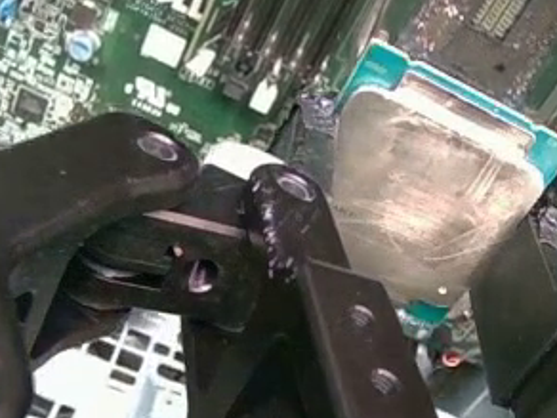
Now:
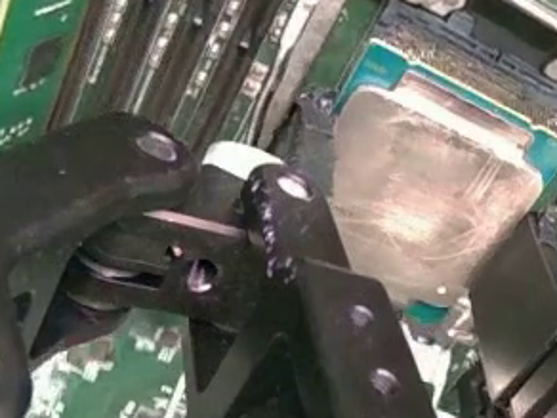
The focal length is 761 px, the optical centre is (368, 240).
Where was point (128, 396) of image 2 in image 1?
hidden
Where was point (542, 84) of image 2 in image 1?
out of view
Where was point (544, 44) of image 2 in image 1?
out of view
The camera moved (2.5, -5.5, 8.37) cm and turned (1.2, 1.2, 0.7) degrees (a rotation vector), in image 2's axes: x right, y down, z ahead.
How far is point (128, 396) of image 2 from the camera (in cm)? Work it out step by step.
In image 1: hidden, so can't triangulate
Estimated depth ≈ 21.5 cm
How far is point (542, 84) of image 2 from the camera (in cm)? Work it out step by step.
In image 1: out of view, so can't triangulate
Estimated depth ≈ 15.8 cm
